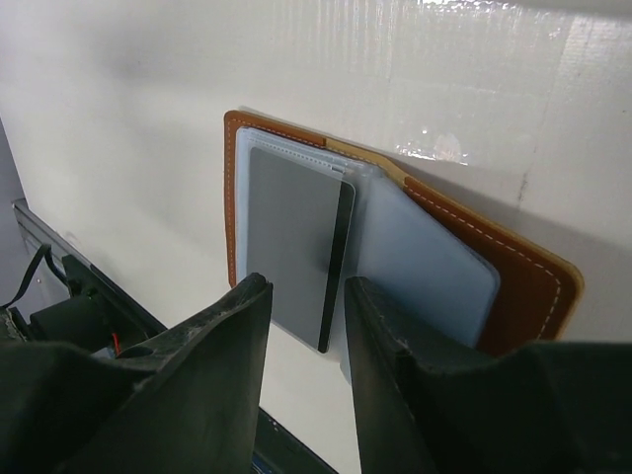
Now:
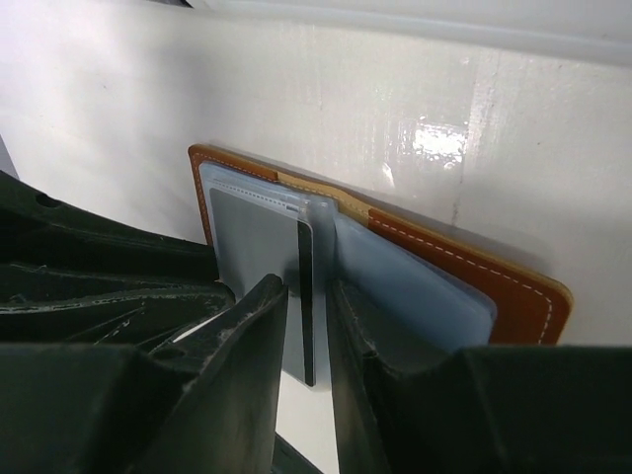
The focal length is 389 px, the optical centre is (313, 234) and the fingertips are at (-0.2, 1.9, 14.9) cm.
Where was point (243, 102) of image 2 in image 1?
[299, 73]
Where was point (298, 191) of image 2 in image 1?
[345, 156]
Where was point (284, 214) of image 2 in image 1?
[328, 175]
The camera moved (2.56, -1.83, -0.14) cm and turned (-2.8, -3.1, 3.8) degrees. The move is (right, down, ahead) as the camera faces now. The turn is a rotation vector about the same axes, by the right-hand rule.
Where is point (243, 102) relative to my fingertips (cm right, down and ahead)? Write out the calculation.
Same point in image 1: (299, 73)
Lens distortion: small
Without the rotation = (299, 73) rotated by (2.8, 3.1, -3.8) degrees = (308, 51)
Parallax in x = 308 - 243 = 65 px
Pixels from centre = 308 - 313 = -5 px
Depth = (focal length × move right - pixels from centre × move ahead) / parallax = (389 × 2.56 - (-5) × (-0.14)) / 65 = (995.84 - 0.7) / 65 = 995.14 / 65 = 15.3 cm
Right of the camera = (x - centre x) × depth / focal length = (243 - 313) × 15.3 / 389 = -2.8 cm
Down from the camera = (y - centre y) × depth / focal length = (102 - 234) × 15.3 / 389 = -5.2 cm
From the fingertips = (right, down, depth) - fingertips = (-2.8, -5.2, 15.3) - (-0.2, 1.9, 14.9) = (-2.6, -7.1, 0.4) cm
Between the fingers? no
